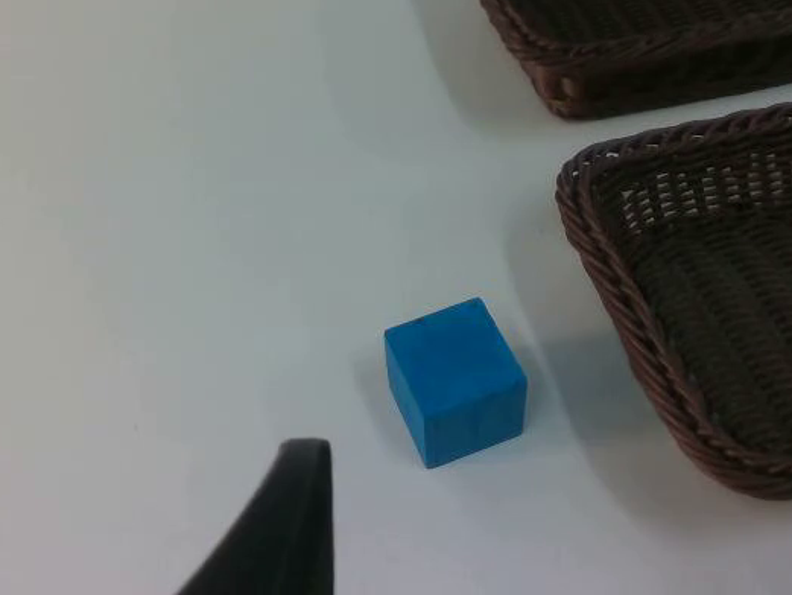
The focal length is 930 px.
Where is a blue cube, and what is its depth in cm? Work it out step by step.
Position in the image: (458, 382)
Edge pixels: (432, 314), (482, 448)
Apparent size = √((482 - 432)² + (448 - 314)²) = 143 px
Actual size ≈ 6.6 cm
Depth = focal length × actual size / apparent size = 930 × 6.6 / 143 = 42.9 cm
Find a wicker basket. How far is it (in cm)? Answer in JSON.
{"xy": [701, 225], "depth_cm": 49.0}
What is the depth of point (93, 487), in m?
0.44
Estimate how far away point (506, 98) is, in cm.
58.8
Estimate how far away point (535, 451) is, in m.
0.43
